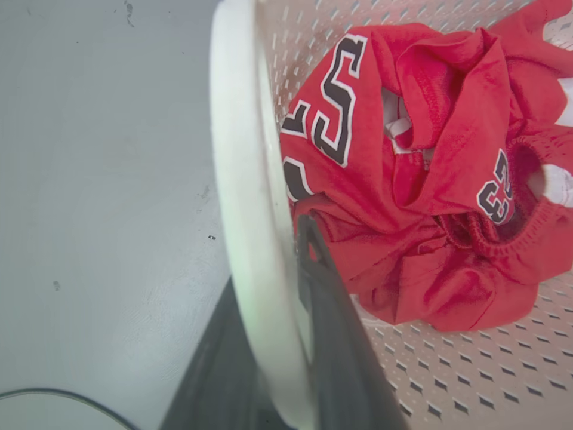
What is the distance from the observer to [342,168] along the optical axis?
204 millimetres

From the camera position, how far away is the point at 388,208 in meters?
0.201

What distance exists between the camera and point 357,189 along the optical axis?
20.7 cm

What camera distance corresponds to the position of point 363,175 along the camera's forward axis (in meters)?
0.197

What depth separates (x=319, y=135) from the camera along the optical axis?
0.205 meters

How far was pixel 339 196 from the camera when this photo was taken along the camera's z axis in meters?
0.209

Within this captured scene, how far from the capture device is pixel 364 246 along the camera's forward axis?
0.212 meters

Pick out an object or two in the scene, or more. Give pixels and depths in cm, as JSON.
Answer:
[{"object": "red jersey", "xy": [437, 180], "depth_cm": 19.4}]
